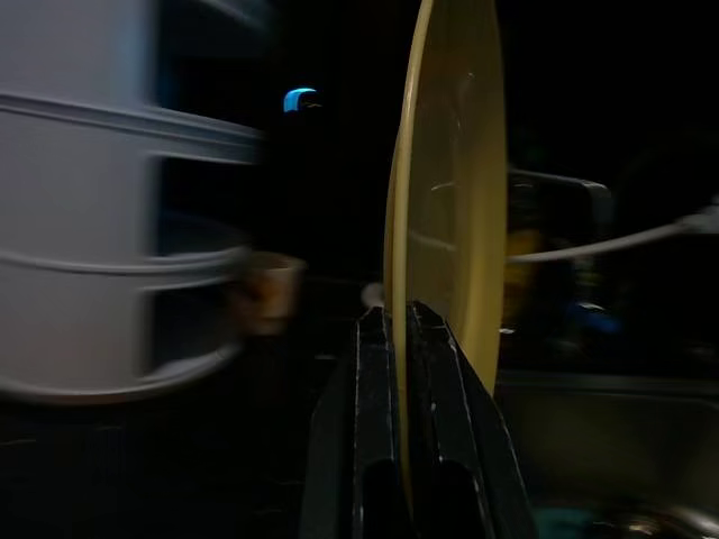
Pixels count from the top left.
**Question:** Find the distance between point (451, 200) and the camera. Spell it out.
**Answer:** twenty centimetres

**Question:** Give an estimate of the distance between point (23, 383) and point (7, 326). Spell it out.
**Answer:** four centimetres

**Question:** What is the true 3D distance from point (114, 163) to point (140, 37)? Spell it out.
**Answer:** eight centimetres

